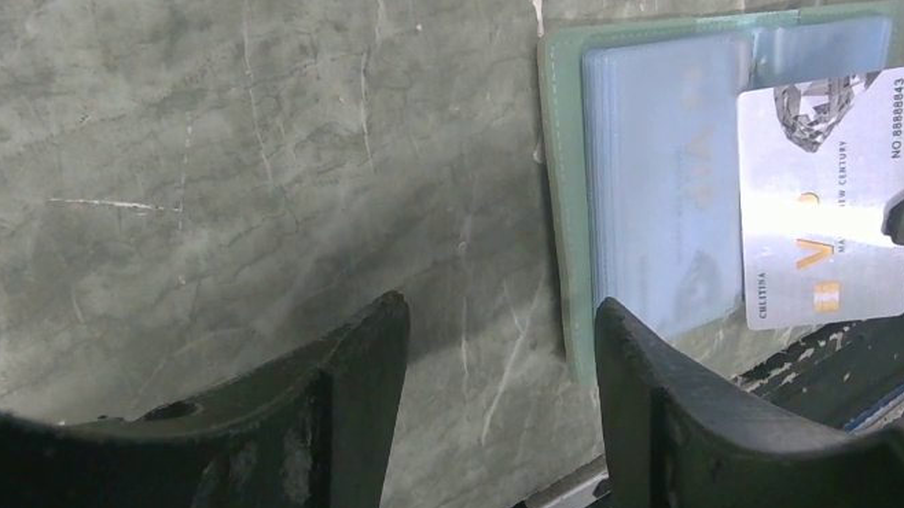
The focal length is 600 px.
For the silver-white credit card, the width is 4.9 cm.
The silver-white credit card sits 19.3 cm from the camera.
